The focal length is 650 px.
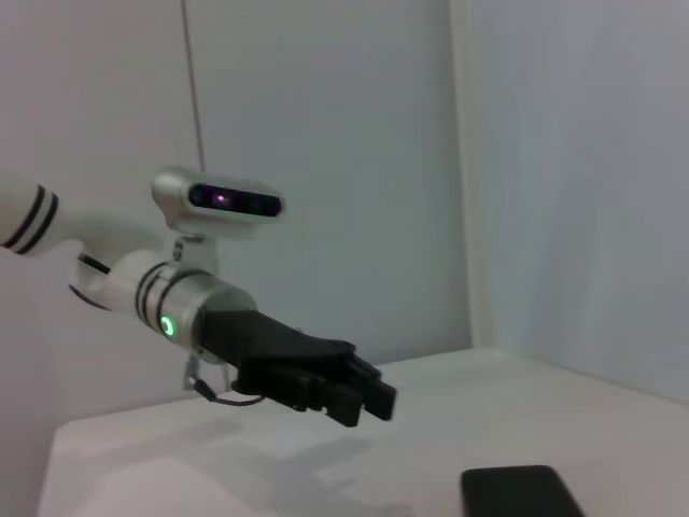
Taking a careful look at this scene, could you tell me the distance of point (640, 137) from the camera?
2.165 ft

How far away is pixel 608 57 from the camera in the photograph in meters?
0.683

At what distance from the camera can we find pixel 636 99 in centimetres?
65.6

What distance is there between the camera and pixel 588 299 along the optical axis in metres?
0.767

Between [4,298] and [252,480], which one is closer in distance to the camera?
[252,480]

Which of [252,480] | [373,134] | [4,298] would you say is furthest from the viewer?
[373,134]

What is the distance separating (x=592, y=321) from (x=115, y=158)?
584 mm

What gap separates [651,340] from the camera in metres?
0.686

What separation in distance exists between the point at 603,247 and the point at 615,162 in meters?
0.096

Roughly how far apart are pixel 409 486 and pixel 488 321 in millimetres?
485

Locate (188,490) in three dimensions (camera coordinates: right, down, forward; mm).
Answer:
(-136, 192, 547)

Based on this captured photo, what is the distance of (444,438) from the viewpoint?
0.625 m

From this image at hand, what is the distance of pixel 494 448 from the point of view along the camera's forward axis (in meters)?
0.594

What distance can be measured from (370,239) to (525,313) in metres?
0.234

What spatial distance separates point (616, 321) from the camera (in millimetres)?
730

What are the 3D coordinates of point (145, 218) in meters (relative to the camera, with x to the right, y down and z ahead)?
(-0.244, -0.050, 0.777)

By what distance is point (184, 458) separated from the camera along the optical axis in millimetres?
617

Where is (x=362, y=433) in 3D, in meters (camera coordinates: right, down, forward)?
(0.010, 0.173, 0.653)

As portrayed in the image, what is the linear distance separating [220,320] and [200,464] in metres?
0.216

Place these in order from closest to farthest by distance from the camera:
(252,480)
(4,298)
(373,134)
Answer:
(252,480) < (4,298) < (373,134)

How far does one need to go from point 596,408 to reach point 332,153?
449 mm

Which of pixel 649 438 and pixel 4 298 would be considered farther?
pixel 4 298

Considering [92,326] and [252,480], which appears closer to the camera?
[252,480]
